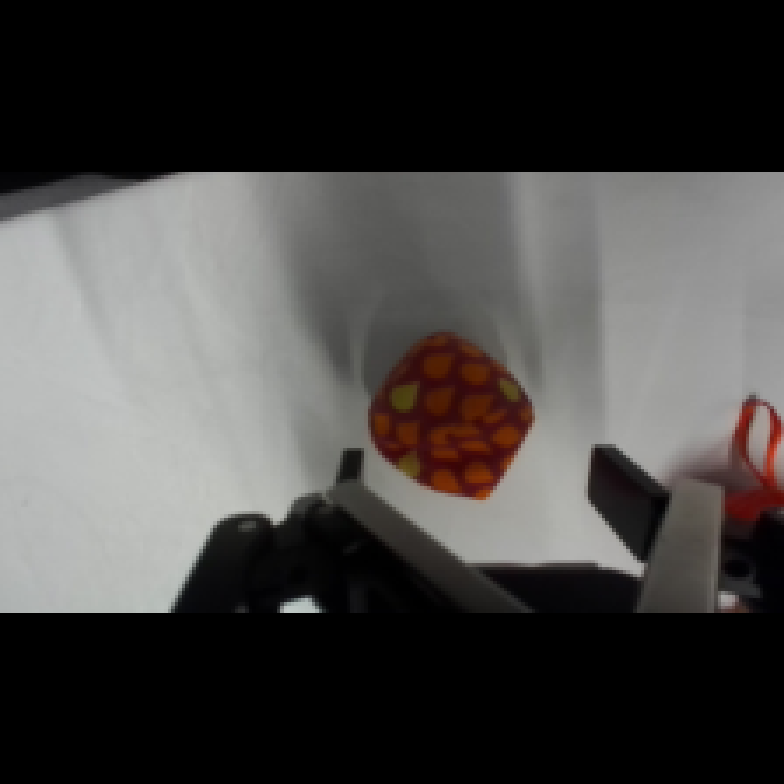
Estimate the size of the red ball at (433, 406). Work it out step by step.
Actual size ≈ 6.0 cm
Opposite edges: (387, 375), (512, 458)
Size in the image = √((512 − 387)² + (458 − 375)²) = 150 px
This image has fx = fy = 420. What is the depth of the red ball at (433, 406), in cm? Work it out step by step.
Depth = focal length × actual size ÷ size in the image = 420 × 6.0 ÷ 150 = 16.8 cm
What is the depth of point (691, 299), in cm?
19.4
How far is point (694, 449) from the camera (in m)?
0.216
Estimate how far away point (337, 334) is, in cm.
20.0
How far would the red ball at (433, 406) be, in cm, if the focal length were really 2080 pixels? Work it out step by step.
Depth = focal length × actual size ÷ size in the image = 2080 × 6.0 ÷ 150 = 83.2 cm
